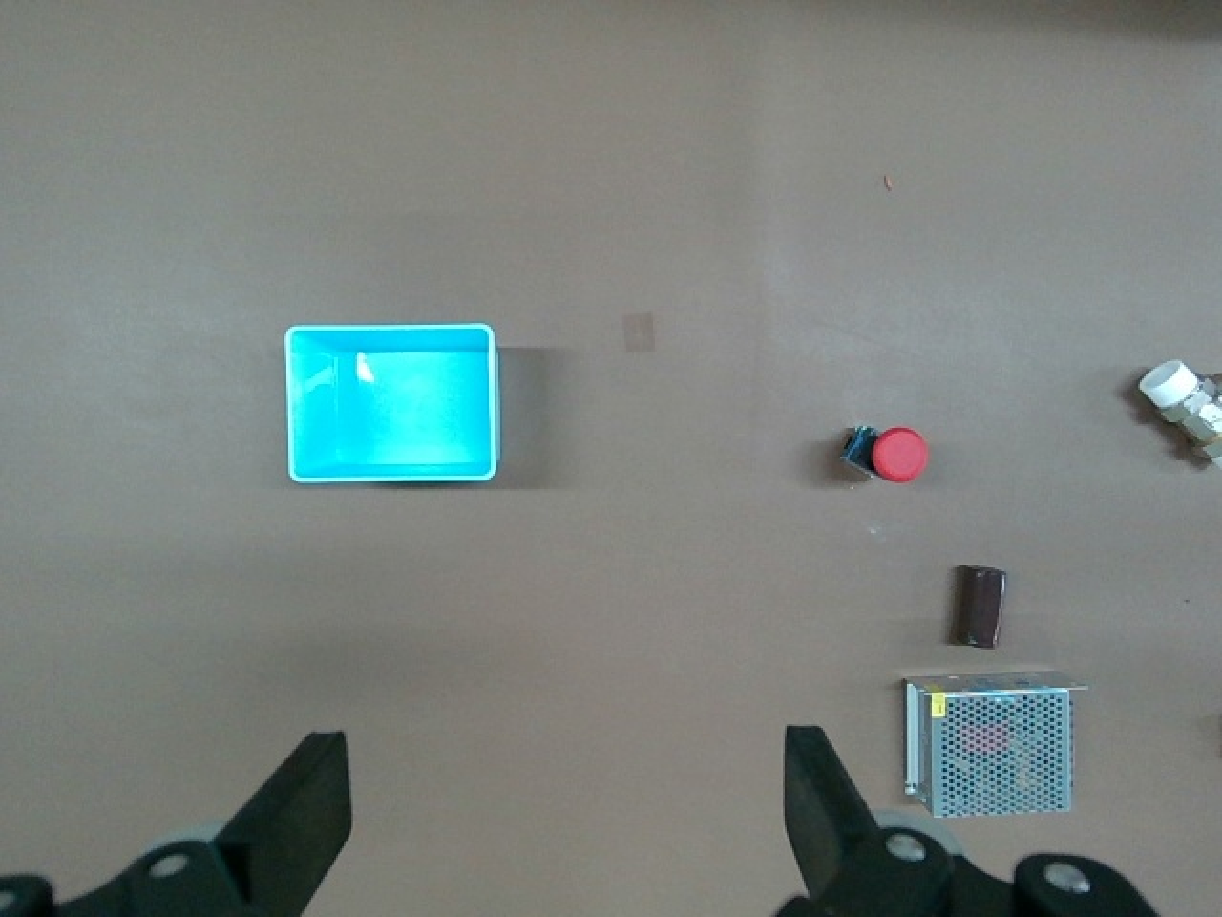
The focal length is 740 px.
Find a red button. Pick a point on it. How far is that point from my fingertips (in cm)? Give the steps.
Where the fingertips would meet: pixel (570, 746), depth ≈ 16.4 cm
Red button: pixel (902, 453), depth ≈ 52.0 cm
Ahead = object depth - fingertip depth = 52.0 - 16.4 = 35.6 cm
Right of the fingertips ≈ 21.1 cm
Down from the fingertips ≈ -7.1 cm
Total distance = √(ahead² + right² + down²) = √(35.6² + 21.1² + (-7.1)²) = 42.0 cm
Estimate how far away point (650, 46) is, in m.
0.576
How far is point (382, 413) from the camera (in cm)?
58.4
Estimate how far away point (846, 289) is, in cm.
58.8
